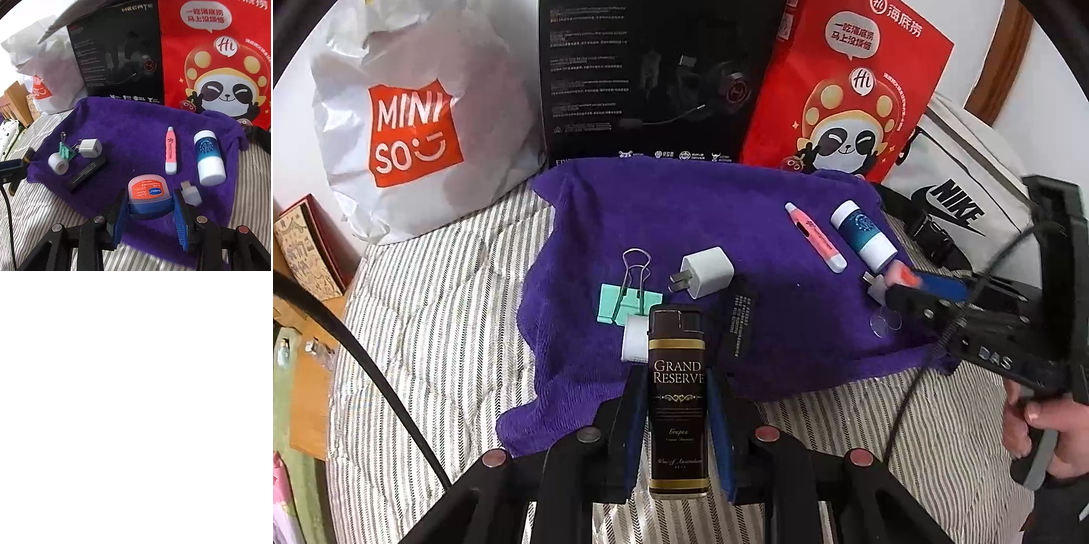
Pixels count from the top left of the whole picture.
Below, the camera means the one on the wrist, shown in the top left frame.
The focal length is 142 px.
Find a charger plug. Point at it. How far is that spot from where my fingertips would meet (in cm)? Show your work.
Where the fingertips would meet: pixel (151, 195), depth ≈ 12.9 cm
Charger plug: pixel (90, 148), depth ≈ 20.9 cm
Forward = object depth - fingertip depth = 20.9 - 12.9 = 8.0 cm
Right of the fingertips ≈ -9.6 cm
Down from the fingertips ≈ -5.0 cm
Total distance = sqrt(forward^2 + right^2 + down^2) = sqrt(8.0^2 + (-9.6)^2 + (-5.0)^2) = 13.5 cm
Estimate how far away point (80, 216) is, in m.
0.178
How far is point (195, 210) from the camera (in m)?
0.088
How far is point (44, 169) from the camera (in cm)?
20.1
